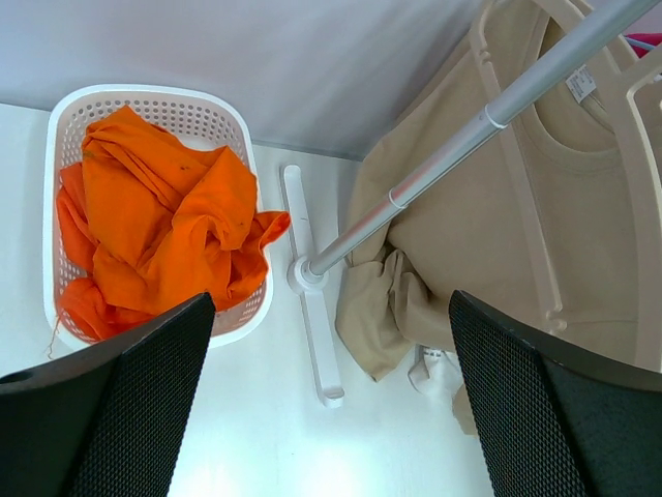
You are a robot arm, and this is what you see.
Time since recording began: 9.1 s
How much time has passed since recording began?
9.1 seconds have passed since recording began.
How far are the spot at (281, 378) and the basket at (207, 103) from each other? Reply in plain English.
I'd say 398 mm.
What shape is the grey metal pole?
A long, straight cylinder
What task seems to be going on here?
Handling or sorting laundry
Of the spot at (70, 241) and the spot at (281, 378), which sits deeper in the scene? Reply in plain English.
The spot at (281, 378) is more distant.
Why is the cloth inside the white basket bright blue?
It isn't blue; it's orange
